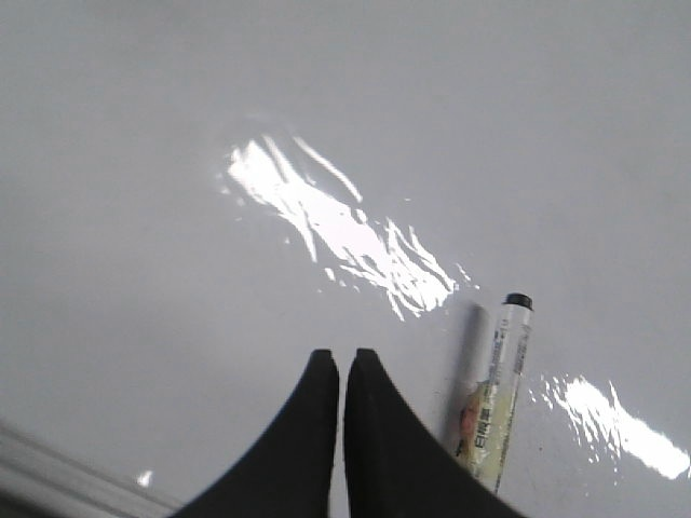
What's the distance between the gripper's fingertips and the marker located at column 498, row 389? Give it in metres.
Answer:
~0.178m
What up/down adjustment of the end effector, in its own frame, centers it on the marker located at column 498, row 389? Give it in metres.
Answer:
0.095m down
